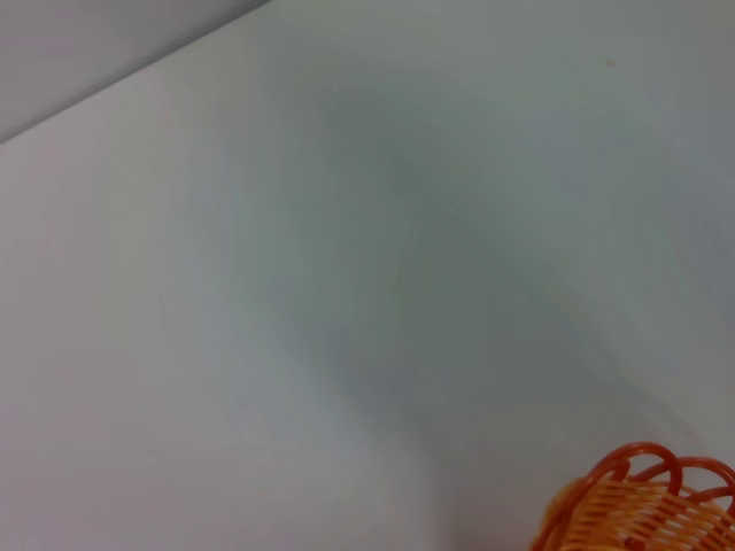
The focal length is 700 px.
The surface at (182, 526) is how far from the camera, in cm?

Approximately 27.2 cm.

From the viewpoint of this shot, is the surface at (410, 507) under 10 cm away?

No.

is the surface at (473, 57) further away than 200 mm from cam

Yes.

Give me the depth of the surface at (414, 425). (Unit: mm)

Approximately 300 mm.

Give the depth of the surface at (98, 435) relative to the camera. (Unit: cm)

Approximately 28.1 cm.

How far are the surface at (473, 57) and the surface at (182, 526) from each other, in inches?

Approximately 11.1 in.

